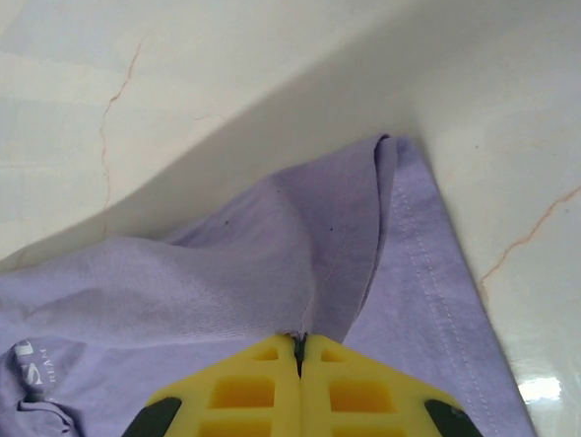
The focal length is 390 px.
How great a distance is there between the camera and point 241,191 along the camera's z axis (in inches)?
8.81

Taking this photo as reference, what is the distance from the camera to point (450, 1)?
0.513 feet

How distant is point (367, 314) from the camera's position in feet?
0.653

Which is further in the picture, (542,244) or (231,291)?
(231,291)

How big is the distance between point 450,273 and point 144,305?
7.39 inches

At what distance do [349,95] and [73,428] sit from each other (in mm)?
378

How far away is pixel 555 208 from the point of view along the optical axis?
151mm

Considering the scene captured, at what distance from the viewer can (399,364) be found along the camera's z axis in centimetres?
19.5

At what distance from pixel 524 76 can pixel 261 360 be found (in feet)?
0.482

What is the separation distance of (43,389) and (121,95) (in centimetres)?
30.1

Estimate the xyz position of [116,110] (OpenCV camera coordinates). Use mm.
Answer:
(-120, -74, 268)

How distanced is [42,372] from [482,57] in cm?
44.2

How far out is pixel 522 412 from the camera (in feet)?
0.556

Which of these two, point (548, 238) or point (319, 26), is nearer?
point (548, 238)

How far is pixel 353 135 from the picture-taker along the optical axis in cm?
18.7

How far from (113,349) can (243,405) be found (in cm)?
28.1

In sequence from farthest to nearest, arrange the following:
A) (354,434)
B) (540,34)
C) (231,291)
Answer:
(231,291) → (540,34) → (354,434)

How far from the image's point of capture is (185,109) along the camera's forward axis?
237 millimetres

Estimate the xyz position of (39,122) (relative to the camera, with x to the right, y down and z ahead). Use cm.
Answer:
(-20.5, -7.8, 31.6)

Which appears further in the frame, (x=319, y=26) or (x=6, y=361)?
(x=6, y=361)

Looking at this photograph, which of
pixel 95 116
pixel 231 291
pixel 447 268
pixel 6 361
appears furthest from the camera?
pixel 6 361

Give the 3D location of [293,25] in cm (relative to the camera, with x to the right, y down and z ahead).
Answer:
(0.2, -9.7, 19.2)

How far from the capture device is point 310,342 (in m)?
0.085
